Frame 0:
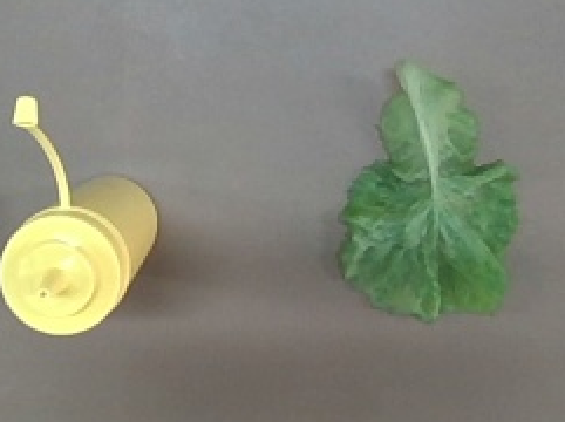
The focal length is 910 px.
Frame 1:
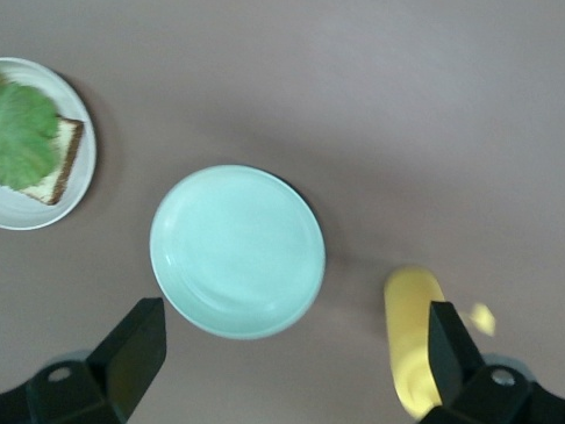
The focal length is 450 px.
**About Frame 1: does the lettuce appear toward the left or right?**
left

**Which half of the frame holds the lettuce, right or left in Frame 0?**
right

